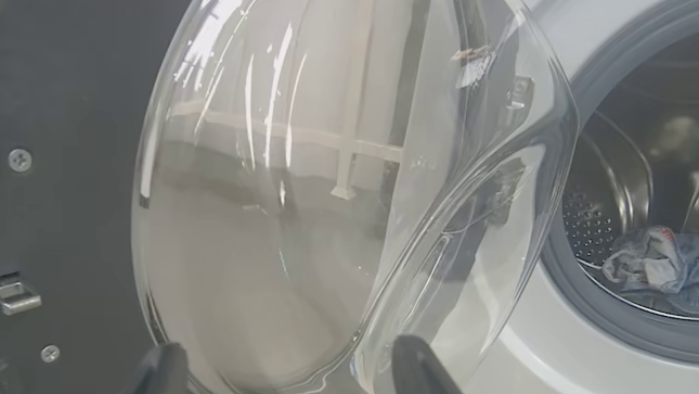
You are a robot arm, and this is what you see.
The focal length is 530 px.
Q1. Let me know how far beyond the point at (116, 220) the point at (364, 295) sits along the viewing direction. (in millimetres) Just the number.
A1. 40

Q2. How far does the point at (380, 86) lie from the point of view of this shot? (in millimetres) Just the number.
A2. 251

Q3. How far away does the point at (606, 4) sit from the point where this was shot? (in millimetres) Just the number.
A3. 489

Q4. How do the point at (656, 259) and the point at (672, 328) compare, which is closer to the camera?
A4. point at (672, 328)

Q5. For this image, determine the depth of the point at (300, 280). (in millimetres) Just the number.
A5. 229

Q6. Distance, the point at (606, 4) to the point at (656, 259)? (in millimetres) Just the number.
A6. 300

